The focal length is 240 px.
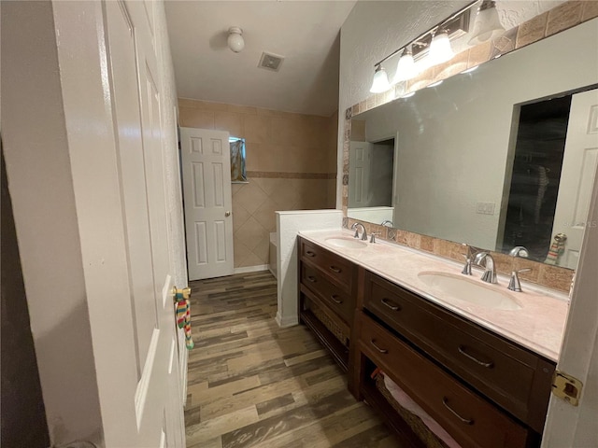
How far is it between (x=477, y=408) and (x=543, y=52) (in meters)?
1.35

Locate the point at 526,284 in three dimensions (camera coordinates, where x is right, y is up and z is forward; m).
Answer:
(0.96, -0.25, 1.02)

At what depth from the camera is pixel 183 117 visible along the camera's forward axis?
2953 mm

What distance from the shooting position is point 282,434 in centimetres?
123

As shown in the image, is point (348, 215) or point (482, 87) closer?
point (482, 87)

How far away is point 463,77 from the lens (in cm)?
123

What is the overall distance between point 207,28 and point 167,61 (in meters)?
0.74

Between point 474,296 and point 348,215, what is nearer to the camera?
point 474,296

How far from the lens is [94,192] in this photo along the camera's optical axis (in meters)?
0.23

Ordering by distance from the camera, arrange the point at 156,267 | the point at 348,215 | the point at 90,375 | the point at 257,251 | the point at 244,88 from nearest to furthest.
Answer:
the point at 90,375
the point at 156,267
the point at 348,215
the point at 244,88
the point at 257,251

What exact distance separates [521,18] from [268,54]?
6.46 ft

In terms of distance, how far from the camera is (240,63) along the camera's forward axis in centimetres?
246

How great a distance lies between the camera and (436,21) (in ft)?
4.42

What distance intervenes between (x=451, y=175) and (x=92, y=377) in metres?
1.56

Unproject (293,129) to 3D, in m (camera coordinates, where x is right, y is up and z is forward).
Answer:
(-0.07, 1.35, 3.45)

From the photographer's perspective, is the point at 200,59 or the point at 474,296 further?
the point at 200,59

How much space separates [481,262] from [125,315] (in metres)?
1.37

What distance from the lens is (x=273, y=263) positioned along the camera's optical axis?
3391 mm

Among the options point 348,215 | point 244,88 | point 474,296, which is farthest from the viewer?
point 244,88

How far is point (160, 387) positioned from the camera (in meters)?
0.53

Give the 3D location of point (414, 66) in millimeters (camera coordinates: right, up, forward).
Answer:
(696, 949, 1455)

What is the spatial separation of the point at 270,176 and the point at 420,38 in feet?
7.69

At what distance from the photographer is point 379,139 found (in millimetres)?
1812
